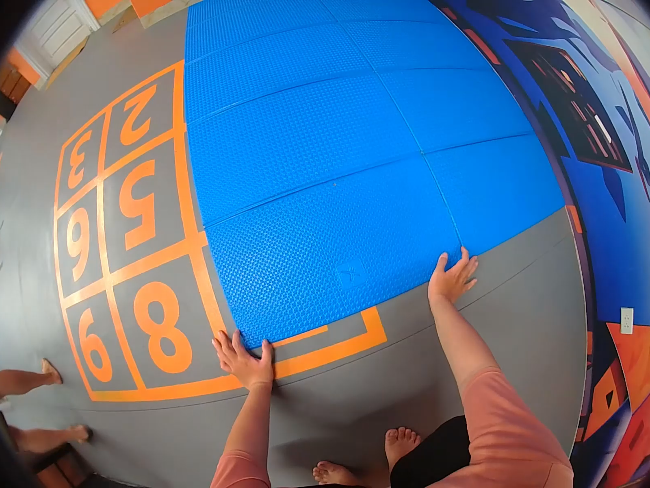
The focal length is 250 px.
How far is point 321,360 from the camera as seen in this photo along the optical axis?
56.6 centimetres

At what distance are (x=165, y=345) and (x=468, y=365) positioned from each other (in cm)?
72.2

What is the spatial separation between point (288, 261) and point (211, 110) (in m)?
0.53

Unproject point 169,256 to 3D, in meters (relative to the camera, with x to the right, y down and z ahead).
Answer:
(-0.428, 0.032, 0.588)

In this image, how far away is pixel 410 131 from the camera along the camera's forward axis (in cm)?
64.5

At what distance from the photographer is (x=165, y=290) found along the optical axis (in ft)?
1.87

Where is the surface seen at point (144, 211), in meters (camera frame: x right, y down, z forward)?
(-0.545, -0.098, 0.602)

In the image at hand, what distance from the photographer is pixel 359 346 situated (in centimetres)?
57.2

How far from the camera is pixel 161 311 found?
0.56m

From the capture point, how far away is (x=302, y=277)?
1.917ft

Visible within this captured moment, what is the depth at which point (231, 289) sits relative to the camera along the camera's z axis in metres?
0.57

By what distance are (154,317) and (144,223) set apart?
27.0 centimetres

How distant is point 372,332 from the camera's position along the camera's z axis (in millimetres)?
576

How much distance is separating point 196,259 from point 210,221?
0.10m

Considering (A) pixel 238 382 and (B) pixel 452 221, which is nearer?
(A) pixel 238 382

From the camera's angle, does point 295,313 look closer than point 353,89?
Yes

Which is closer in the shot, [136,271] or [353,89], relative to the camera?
[136,271]

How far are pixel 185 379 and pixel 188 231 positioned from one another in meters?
0.45

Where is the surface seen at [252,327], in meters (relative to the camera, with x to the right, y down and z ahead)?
(-0.177, 0.202, 0.565)

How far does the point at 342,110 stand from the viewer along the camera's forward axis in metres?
0.65

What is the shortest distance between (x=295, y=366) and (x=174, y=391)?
370 millimetres
